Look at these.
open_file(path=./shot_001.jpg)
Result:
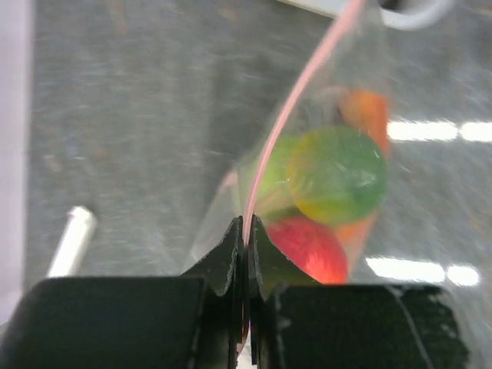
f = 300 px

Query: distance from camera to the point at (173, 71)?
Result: ~43.8 cm
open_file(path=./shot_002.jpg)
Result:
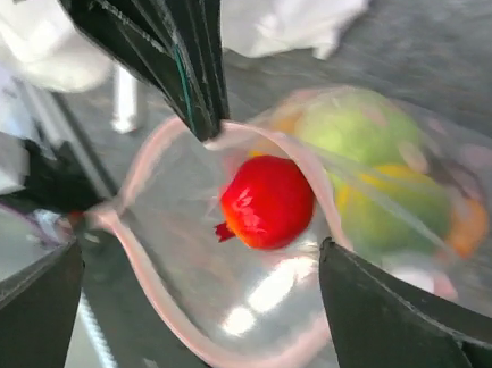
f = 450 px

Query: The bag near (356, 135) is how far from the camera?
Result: ~31.2 cm
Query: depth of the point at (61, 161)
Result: ~67.3 cm
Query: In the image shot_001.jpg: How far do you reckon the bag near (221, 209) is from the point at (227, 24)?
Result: ~26.0 cm
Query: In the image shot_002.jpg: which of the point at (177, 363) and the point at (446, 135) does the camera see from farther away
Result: the point at (177, 363)
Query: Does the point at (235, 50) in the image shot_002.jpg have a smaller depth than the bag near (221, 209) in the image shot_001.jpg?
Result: no
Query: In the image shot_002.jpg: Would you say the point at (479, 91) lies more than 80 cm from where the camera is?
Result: no
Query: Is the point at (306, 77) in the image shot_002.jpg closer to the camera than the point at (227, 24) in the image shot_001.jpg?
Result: no
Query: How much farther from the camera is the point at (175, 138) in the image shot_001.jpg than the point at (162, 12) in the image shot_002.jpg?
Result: 29.0 cm
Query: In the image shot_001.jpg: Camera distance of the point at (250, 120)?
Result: ~41.7 cm
